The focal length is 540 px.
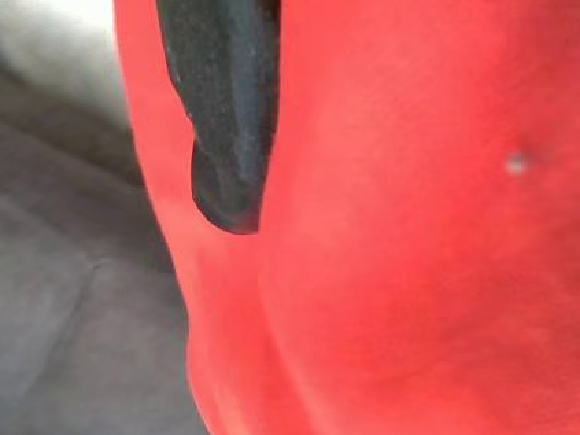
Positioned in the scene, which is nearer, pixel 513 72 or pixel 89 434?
pixel 513 72

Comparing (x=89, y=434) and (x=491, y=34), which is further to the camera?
(x=89, y=434)

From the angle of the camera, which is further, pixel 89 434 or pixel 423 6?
pixel 89 434

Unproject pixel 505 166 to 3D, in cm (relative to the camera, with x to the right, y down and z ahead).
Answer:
(2.6, -0.6, 6.6)

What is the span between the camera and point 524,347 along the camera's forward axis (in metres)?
0.068

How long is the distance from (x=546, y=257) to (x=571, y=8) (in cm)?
2.8

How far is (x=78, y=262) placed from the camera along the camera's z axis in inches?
22.54

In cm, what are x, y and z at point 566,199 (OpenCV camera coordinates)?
(3.2, -0.2, 6.4)

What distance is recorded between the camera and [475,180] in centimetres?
6.8

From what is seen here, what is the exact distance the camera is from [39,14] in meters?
0.770

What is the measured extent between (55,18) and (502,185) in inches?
33.35

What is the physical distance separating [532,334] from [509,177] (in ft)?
0.065

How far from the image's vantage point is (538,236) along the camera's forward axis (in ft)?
0.217

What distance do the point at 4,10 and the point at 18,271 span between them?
433 mm

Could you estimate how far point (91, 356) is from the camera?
596 mm

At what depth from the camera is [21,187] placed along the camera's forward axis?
568 mm

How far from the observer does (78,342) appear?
0.589 m

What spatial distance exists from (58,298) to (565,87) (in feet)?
1.927

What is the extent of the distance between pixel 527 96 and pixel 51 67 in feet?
2.878

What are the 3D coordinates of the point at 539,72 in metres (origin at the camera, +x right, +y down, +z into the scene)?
(0.027, -0.016, 0.061)

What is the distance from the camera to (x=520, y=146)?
0.064 meters
